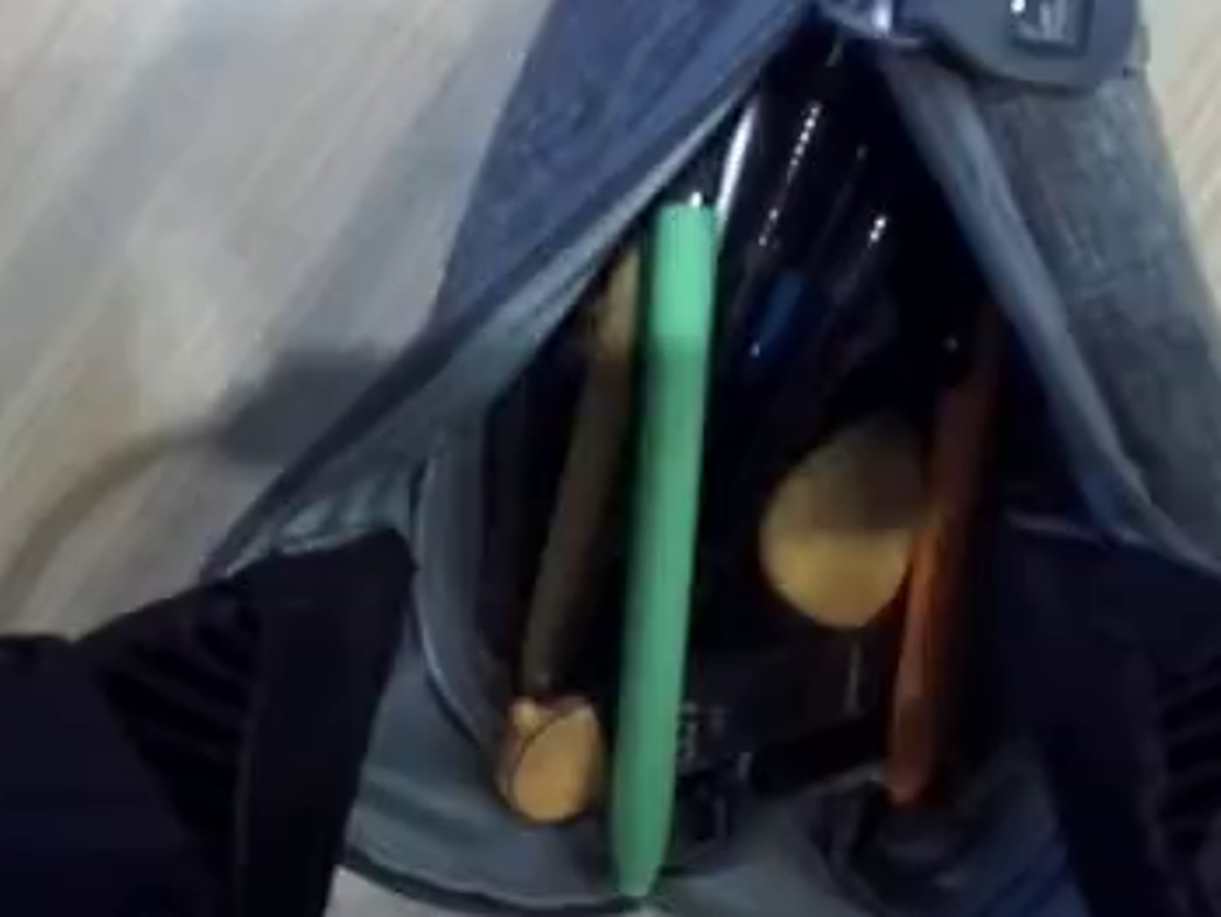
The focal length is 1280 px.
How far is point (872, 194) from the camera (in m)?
0.211
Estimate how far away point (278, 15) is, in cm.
24.6
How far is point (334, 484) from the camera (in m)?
0.206
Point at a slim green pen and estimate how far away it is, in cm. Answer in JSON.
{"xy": [680, 281], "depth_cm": 20.2}
